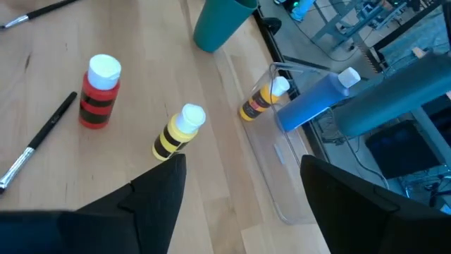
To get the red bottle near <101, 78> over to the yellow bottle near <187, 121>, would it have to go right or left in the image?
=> right
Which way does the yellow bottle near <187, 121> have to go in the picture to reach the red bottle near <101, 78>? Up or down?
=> up
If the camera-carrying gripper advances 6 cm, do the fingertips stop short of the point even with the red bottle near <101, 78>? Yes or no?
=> yes
